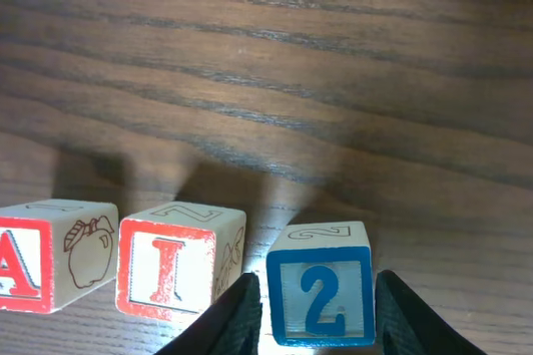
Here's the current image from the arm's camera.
The lateral offset of the cube seen at (41, 258) from the gripper fingertips is 3.2 inches to the left.
Measured from the camera, the cube seen at (41, 258) is 3.8 inches away.
